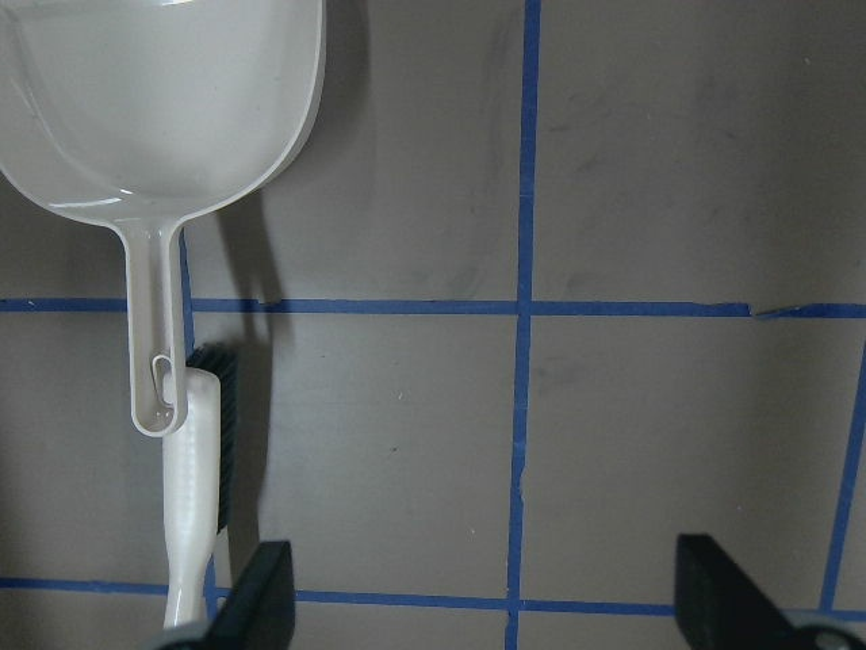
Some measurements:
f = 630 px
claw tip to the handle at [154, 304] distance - 11.3 inches
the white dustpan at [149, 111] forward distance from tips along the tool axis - 11.1 inches
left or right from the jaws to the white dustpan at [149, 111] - Left
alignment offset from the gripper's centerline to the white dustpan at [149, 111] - Left: 8.2 inches, then up: 6.9 inches
